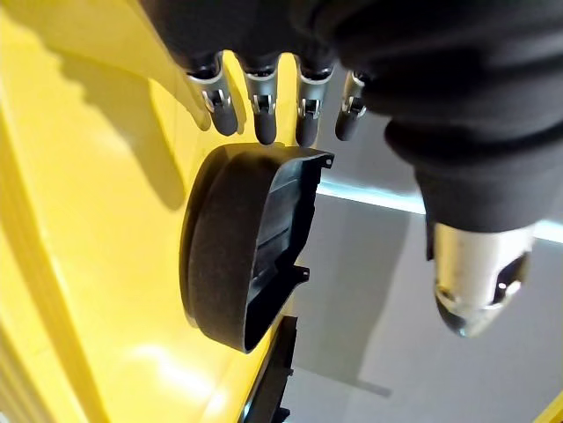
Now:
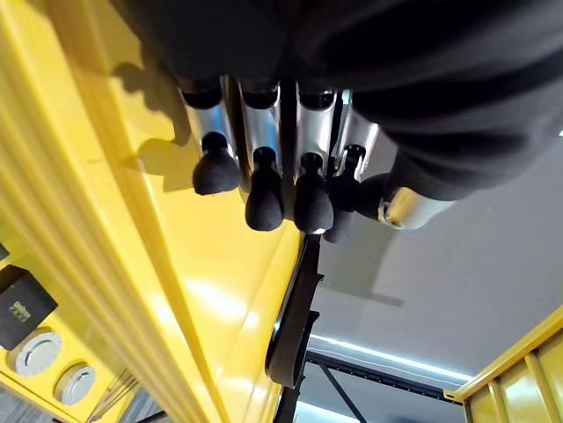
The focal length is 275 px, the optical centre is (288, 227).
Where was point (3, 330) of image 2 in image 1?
out of view
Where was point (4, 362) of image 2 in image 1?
out of view
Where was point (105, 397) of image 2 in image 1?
out of view
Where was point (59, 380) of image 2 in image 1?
out of view
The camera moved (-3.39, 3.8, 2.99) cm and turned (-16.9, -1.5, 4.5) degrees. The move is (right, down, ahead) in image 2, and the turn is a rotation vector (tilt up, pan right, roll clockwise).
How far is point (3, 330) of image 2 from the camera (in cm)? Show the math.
Match in image 1: out of view, so can't triangulate
Depth by eye ≈ 42.6 cm
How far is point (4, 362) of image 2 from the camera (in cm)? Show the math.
Match in image 1: out of view, so can't triangulate
Depth by eye ≈ 46.7 cm
